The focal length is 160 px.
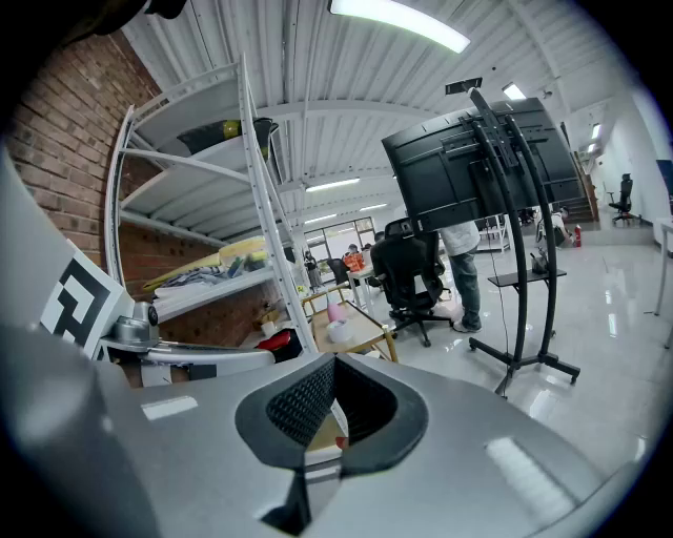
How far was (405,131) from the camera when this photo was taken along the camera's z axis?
0.752m

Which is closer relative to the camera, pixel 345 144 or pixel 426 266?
pixel 426 266

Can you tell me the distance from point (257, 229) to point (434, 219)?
1.235 m

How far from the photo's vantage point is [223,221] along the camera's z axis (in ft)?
2.646

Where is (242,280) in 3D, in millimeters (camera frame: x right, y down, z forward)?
(-221, 19, 338)

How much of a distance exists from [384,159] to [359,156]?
2.108ft

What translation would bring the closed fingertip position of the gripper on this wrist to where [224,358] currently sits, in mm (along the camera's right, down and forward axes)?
(-73, 9, -17)

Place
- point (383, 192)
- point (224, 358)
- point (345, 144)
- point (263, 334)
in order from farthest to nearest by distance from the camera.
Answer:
point (383, 192) > point (345, 144) > point (263, 334) > point (224, 358)

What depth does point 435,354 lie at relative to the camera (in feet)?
3.602

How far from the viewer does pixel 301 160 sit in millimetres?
2396

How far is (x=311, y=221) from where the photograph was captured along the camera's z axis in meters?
4.264

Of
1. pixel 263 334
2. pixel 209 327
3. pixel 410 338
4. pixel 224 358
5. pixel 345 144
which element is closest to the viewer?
pixel 224 358

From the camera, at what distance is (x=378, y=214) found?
14.149ft

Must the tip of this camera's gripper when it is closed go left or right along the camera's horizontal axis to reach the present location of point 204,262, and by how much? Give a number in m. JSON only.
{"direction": "left", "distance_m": 0.428}

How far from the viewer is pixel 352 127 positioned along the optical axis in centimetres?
187.4

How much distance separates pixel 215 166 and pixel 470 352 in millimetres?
1749

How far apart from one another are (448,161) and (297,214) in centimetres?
407.9

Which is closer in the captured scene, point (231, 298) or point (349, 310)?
point (349, 310)

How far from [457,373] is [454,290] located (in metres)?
1.577

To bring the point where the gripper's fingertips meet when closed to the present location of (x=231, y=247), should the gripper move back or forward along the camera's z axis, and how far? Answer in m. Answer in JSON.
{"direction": "forward", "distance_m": 0.287}

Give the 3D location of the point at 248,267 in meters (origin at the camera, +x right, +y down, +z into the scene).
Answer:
(-0.245, -0.012, 0.407)

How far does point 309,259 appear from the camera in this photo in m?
4.350

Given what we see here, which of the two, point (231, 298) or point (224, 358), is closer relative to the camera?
point (224, 358)

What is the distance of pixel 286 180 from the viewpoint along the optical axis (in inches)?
113.37

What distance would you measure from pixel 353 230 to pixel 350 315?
3705 mm

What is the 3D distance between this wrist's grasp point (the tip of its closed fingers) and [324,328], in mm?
769

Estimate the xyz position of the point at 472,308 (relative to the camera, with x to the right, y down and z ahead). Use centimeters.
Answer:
(114.6, 31.1, 108.4)
